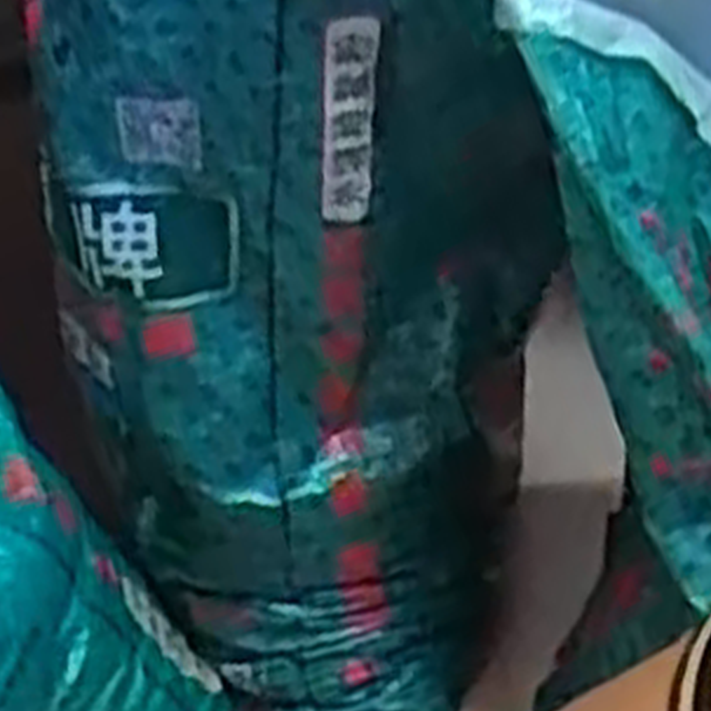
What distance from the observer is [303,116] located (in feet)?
3.05

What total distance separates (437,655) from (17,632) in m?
0.33

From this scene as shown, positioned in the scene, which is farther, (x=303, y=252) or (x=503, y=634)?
(x=503, y=634)

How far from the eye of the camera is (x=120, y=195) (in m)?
0.97

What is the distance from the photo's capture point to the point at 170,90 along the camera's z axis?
3.010ft

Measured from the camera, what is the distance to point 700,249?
95.8 centimetres

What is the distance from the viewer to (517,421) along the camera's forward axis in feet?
3.98

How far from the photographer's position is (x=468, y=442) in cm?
114.9

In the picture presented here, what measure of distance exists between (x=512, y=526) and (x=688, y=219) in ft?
1.19

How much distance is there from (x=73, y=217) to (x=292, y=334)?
6.12 inches

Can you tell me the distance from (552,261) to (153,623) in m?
0.37

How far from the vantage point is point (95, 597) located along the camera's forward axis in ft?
3.47

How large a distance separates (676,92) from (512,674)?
0.47 meters

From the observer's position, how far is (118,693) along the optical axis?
1068 mm

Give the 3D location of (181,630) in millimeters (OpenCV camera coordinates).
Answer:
(-124, 196, 1157)

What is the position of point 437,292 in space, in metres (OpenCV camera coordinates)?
(0.053, -0.040, 1.057)

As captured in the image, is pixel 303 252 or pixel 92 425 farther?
pixel 92 425

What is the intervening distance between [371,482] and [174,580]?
161mm

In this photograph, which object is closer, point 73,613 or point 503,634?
point 73,613

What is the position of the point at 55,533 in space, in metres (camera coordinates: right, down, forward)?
(-0.187, 0.111, 1.015)

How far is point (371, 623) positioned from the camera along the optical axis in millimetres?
1149
